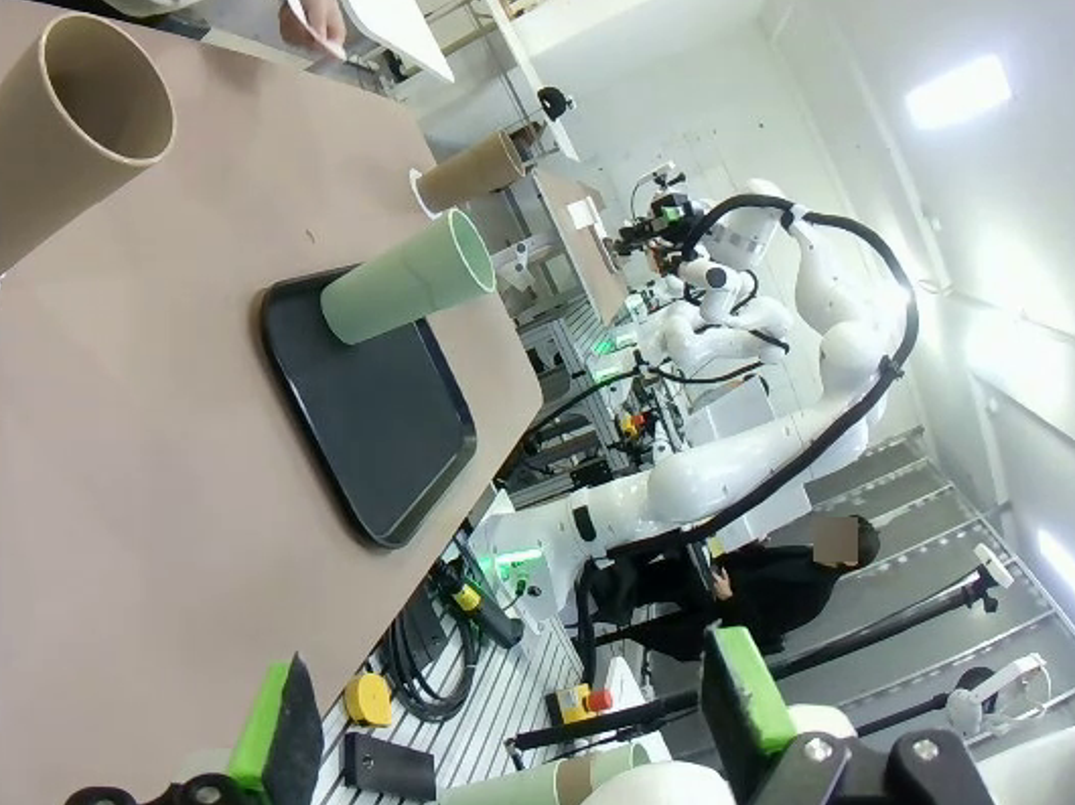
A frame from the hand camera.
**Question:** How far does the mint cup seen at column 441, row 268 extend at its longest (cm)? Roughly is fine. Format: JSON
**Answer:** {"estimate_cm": 17}

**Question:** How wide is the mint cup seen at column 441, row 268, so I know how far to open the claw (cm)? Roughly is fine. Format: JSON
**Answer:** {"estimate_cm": 7}

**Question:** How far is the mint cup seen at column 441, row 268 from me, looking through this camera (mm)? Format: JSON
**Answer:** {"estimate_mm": 646}

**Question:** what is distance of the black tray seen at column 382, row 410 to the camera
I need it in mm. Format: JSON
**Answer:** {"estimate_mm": 742}

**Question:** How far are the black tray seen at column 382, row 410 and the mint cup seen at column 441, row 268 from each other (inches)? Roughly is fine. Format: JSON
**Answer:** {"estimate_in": 7}

